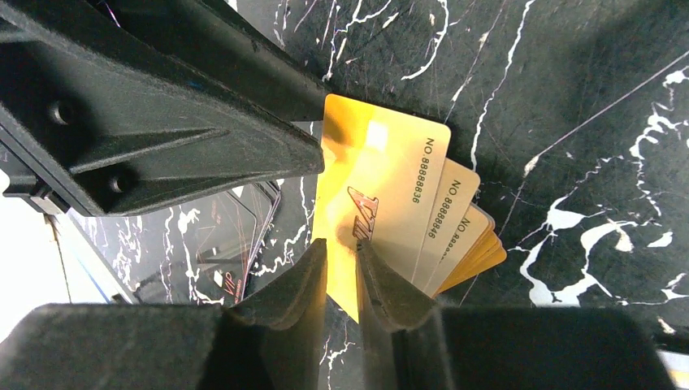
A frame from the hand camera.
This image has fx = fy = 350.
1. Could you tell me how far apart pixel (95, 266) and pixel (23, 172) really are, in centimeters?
45.7 cm
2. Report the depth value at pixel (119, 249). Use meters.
0.397 m
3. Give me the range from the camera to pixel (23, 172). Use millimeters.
113 mm
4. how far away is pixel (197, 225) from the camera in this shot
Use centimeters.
26.2 cm
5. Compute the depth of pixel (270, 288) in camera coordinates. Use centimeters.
9.0 cm
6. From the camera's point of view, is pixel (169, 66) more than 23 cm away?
no
